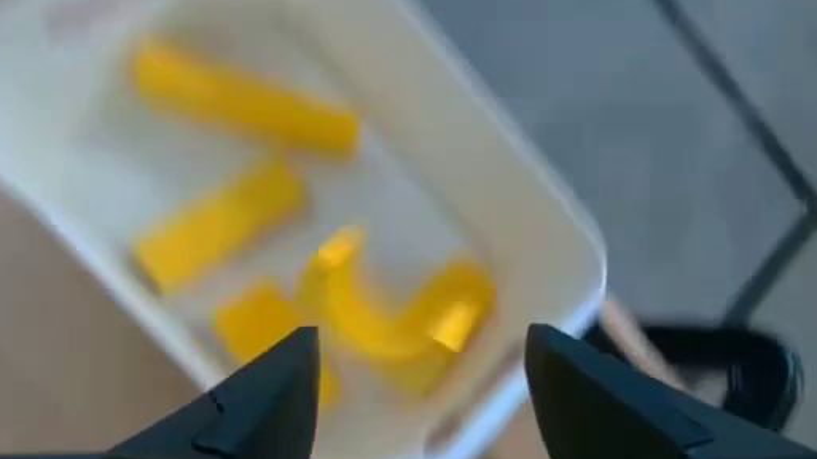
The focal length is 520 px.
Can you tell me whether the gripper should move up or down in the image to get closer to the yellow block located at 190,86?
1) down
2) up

2

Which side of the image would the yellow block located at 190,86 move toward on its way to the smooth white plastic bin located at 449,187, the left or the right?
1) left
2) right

2

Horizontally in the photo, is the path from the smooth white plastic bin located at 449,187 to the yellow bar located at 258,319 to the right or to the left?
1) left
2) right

1

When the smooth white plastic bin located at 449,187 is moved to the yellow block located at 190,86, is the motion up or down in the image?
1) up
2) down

1

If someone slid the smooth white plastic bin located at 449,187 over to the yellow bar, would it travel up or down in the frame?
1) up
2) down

2

